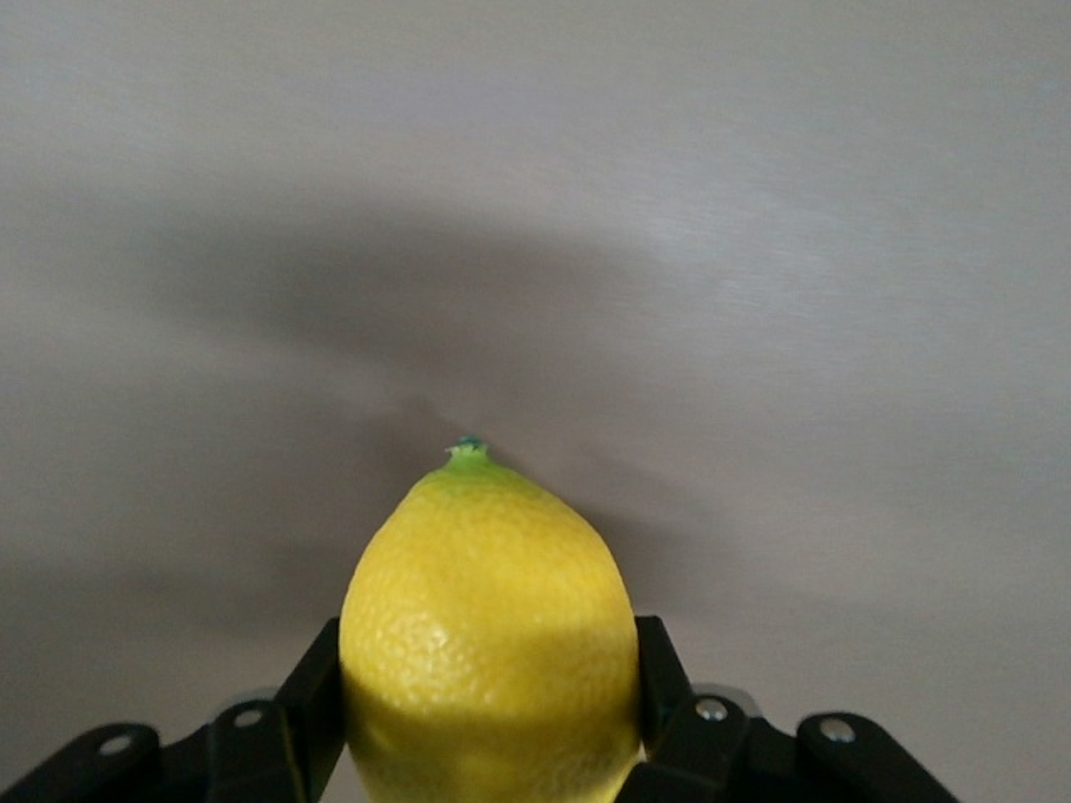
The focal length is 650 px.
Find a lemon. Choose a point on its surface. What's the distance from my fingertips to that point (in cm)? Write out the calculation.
Where the fingertips would meet: pixel (497, 639), depth: about 16.4 cm
Lemon: pixel (489, 659), depth: about 11.3 cm
Ahead = object depth - fingertip depth = 11.3 - 16.4 = -5.1 cm
Right of the fingertips: about 0.2 cm
Down from the fingertips: about -1.5 cm
Total distance = sqrt(ahead^2 + right^2 + down^2) = sqrt((-5.1)^2 + 0.2^2 + (-1.5)^2) = 5.3 cm
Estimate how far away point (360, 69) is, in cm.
16.1
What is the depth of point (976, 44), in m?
0.15
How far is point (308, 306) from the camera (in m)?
0.17
